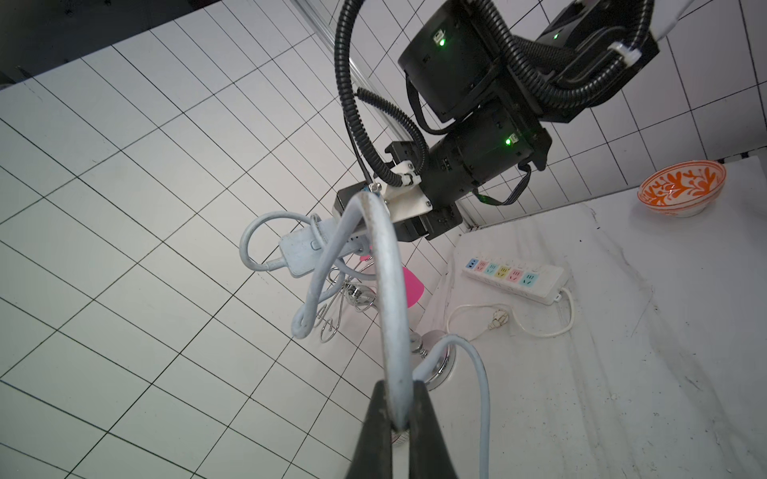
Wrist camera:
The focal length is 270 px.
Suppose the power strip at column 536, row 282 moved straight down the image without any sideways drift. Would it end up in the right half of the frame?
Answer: Yes
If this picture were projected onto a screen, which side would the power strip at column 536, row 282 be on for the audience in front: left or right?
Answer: Right
